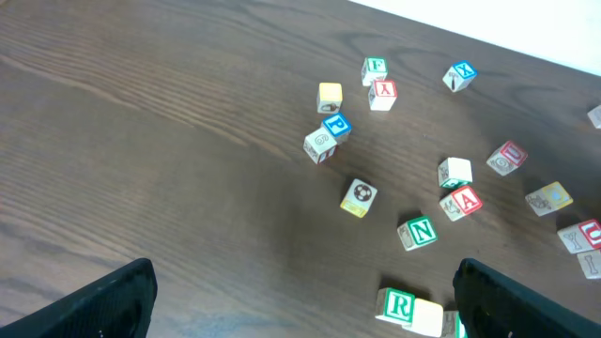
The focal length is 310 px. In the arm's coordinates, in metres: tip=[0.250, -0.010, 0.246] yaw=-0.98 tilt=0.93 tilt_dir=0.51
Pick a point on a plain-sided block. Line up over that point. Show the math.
Plain-sided block: at (362, 192)
Going straight down, the gripper lands at: (273, 309)
Error right in the image ≈ 0.095 m
Error up in the image ≈ 0.124 m
Image right, in the arm's axes = (cos(yaw), sin(yaw)) = (cos(-0.98), sin(-0.98)) = (0.557, -0.830)
Image up, in the arm's axes = (-sin(yaw), cos(yaw)) = (0.830, 0.557)
Move = error right × image right + error up × image up = 0.095 × (0.557, -0.830) + 0.124 × (0.830, 0.557) = (0.156, -0.010) m
Goal = tip + move = (0.250, -0.010) + (0.156, -0.010) = (0.406, -0.020) m
Length of the move = √(0.156² + (-0.010)²) = 0.156 m
Lined up already (within 0.02 m)? 0.156 ≥ 0.02, so no
